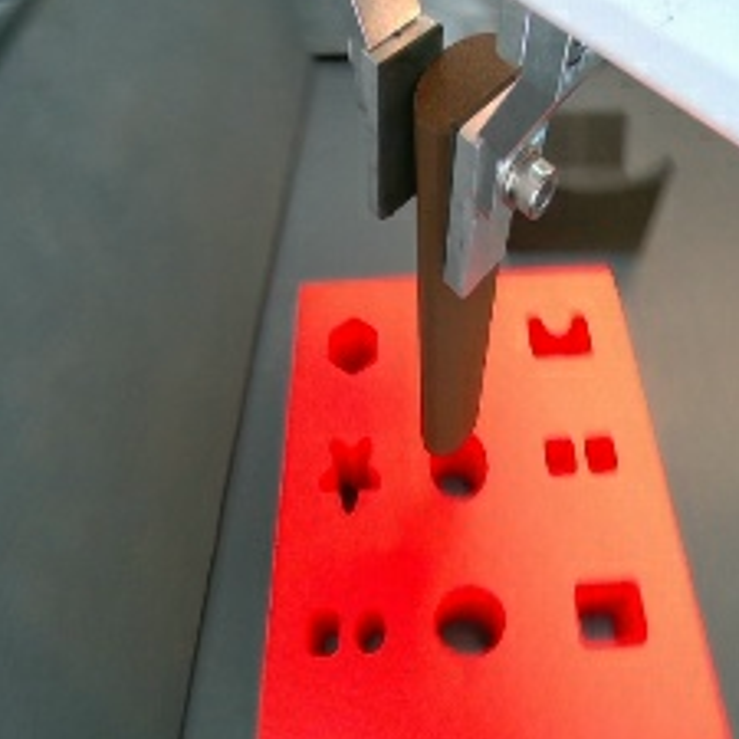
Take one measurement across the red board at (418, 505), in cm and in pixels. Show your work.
Physical size ≈ 22.8 cm
Endpoints: (280, 505), (671, 505)
Size in the image = 671 − 280 = 391 px
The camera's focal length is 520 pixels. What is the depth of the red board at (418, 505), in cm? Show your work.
Distance = focal length × physical size / size in the image = 520 × 22.8 / 391 = 30.3 cm
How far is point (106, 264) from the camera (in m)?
0.339
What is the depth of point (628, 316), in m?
0.417
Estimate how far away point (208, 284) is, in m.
0.396
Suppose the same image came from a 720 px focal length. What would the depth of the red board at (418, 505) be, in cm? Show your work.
Distance = focal length × physical size / size in the image = 720 × 22.8 / 391 = 42.0 cm
